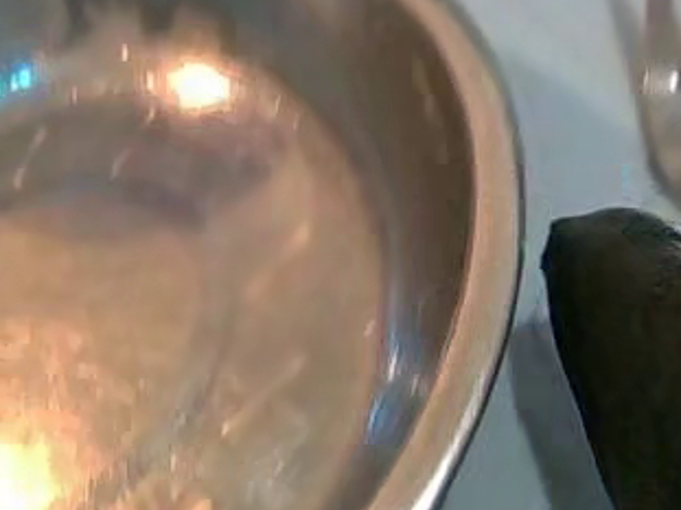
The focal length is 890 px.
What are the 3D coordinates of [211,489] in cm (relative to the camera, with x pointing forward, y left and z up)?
(11.8, 1.7, -3.0)

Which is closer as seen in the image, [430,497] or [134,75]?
[430,497]

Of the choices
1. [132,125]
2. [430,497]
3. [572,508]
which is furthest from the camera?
[132,125]

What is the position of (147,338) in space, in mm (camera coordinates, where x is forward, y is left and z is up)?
(135, 30, -13)

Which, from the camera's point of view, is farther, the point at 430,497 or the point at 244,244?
the point at 244,244

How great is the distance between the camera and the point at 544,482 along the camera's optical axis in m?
0.109

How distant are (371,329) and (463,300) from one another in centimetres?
3.5

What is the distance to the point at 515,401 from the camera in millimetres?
116

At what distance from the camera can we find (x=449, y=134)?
0.379 feet

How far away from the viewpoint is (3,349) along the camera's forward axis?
142 millimetres

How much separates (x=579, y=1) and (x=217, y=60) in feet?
0.210

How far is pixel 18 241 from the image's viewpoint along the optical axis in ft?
0.510

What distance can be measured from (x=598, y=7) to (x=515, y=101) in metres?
0.025

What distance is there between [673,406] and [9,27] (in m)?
0.142

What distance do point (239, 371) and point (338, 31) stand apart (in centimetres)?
5.5

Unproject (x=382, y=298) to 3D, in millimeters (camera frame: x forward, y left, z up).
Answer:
(129, -6, -6)

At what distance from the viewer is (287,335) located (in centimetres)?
12.9

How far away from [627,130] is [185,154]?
0.071 meters

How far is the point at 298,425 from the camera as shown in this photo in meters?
0.120

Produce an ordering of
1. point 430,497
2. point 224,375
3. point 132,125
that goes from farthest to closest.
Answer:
point 132,125, point 224,375, point 430,497

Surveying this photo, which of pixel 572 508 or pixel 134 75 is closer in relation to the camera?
pixel 572 508

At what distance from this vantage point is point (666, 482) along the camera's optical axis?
8.2cm

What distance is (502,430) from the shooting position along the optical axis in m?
0.114
